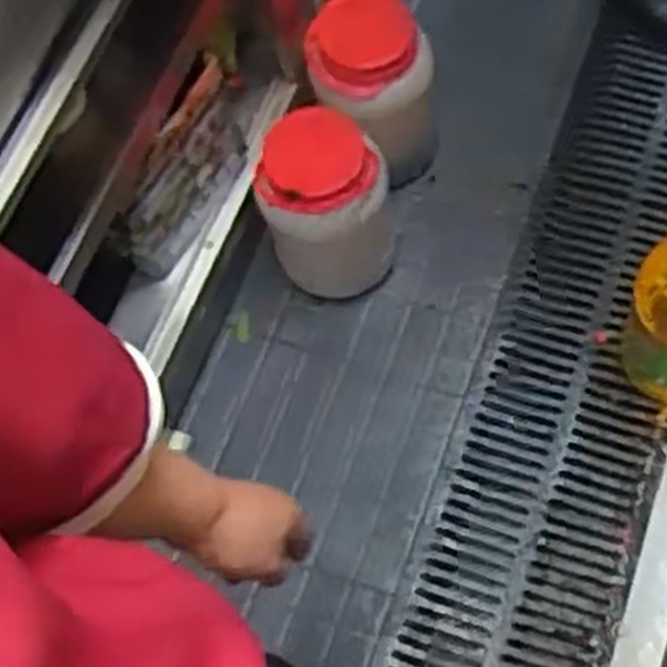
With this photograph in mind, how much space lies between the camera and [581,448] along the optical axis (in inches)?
59.06

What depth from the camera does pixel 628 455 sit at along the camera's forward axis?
148.0 cm

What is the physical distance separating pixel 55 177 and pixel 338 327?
50.8cm

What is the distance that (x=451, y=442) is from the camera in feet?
5.07

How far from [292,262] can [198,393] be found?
0.770 ft

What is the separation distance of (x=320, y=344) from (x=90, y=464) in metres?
1.12

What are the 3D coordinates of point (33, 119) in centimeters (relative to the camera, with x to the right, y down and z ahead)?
(-28.7, -20.7, 109.6)

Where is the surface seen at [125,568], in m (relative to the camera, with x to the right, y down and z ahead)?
(-0.095, 0.109, 0.514)

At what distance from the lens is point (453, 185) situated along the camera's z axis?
65.87 inches

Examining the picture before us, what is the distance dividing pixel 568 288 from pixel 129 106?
706 millimetres

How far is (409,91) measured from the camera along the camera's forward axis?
149.2 cm

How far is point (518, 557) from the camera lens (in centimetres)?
145.1

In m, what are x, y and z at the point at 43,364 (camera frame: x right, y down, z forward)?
(-0.123, 0.014, 0.481)

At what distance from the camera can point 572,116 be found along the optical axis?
6.028 feet

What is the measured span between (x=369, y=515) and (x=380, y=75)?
611mm

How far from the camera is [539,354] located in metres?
1.57

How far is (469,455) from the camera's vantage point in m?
1.53
